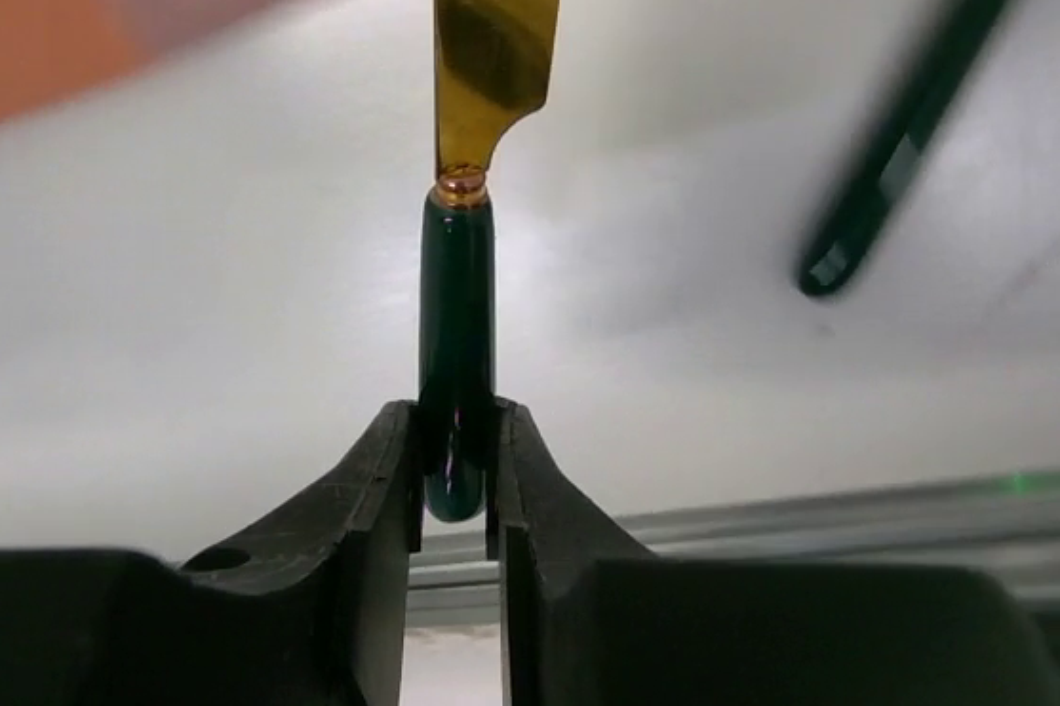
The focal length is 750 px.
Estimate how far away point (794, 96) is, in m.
0.170
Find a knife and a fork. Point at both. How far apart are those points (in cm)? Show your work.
Knife: pixel (455, 303), depth: about 12.3 cm
Fork: pixel (908, 124), depth: about 16.2 cm
Difference across the image: about 10.5 cm
Depth difference = 16.2 - 12.3 = 3.9 cm
Distance = sqrt(difference across the image^2 + depth difference^2) = sqrt(10.5^2 + 3.9^2) = 11.2 cm
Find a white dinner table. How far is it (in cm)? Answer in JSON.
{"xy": [149, 353], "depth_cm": 25.4}
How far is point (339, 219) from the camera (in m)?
0.211
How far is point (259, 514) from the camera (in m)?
0.289
